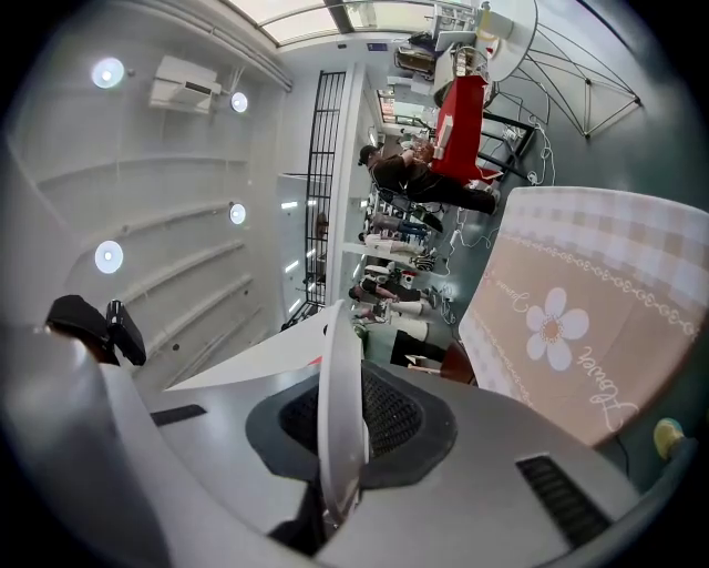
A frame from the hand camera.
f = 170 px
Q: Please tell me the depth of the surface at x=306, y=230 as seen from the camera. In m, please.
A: Roughly 5.230 meters from the viewpoint.
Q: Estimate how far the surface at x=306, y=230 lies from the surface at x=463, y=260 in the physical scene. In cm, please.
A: Best guess: 466.2 centimeters.
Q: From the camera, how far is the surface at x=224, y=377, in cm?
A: Approximately 190.5 centimeters.
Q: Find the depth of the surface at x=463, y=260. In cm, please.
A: The surface at x=463, y=260 sits about 197.3 centimeters away.
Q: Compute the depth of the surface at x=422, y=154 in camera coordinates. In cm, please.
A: 107.4 centimeters, roughly.
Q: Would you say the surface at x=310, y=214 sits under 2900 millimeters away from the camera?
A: no
